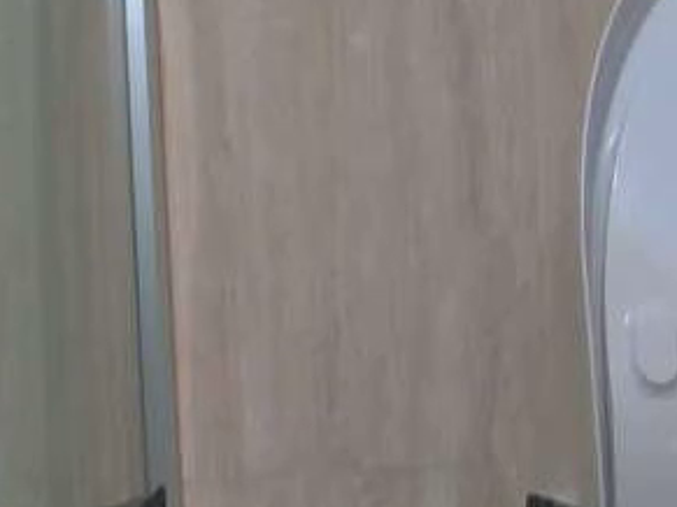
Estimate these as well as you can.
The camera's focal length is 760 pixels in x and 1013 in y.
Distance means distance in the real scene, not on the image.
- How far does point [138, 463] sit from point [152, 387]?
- A straight line from point [152, 387] to point [138, 463] would be 6.3 cm long.
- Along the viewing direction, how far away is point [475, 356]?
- Along the camera's viewing axis, point [475, 356] is 81.6 cm out.
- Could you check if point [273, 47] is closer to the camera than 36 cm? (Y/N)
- N.
